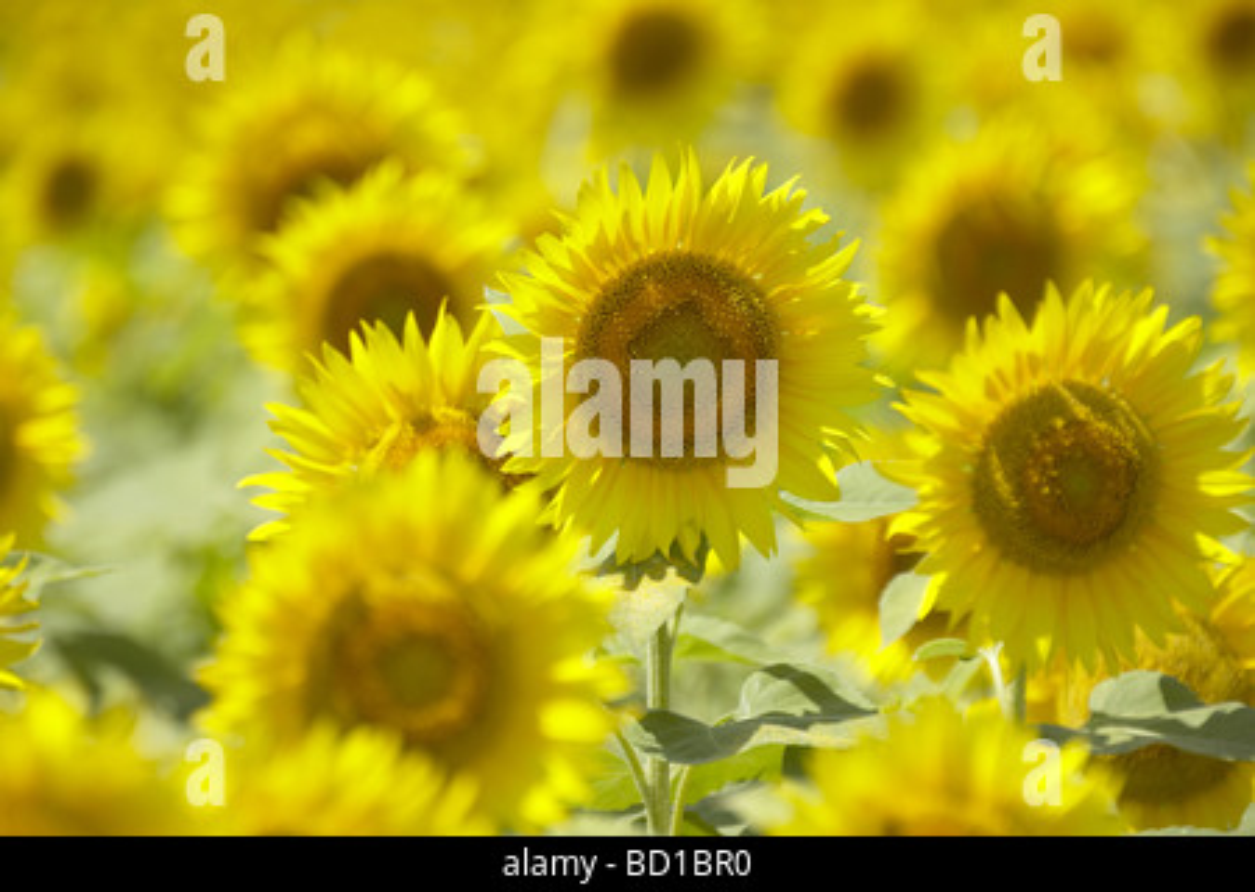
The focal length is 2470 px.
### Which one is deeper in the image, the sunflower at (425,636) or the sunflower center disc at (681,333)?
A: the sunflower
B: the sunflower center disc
B

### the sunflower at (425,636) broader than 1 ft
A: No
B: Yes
A

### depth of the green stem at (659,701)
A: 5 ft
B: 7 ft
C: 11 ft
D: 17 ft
A

